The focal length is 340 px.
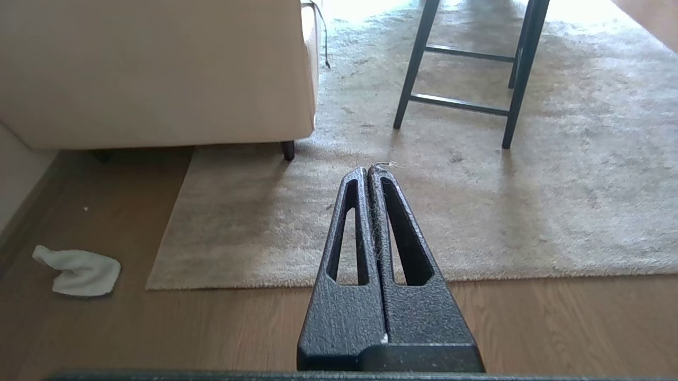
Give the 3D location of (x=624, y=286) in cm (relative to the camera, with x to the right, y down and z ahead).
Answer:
(71.5, 23.0, 84.3)

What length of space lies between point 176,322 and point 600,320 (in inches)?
39.82

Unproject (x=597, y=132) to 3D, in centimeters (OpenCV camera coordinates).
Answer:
(90.2, -21.5, 117.3)

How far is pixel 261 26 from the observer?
2.415ft

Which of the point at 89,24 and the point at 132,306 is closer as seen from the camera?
the point at 89,24

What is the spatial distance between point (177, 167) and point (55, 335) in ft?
1.829

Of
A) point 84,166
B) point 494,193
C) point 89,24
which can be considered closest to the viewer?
point 89,24

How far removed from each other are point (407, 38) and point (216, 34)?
1.126 meters

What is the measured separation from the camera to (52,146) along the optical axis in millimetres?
996

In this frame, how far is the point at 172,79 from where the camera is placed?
2.729 ft

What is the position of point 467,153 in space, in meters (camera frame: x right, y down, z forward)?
(0.430, -0.134, 1.130)

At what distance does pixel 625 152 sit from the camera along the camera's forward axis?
1.113 meters

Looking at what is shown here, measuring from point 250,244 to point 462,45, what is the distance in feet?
4.339

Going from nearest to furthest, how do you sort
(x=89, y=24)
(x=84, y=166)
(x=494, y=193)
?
(x=89, y=24), (x=494, y=193), (x=84, y=166)

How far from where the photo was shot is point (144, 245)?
3.156 feet

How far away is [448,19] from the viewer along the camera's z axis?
1732 mm

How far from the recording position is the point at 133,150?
1.216 metres

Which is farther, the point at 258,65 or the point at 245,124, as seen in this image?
the point at 245,124

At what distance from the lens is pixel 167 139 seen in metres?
0.983

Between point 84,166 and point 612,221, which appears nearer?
point 612,221

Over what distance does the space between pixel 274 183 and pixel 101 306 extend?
0.552 m

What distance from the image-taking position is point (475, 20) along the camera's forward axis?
171.5 cm

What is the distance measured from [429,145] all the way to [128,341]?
1.023 m
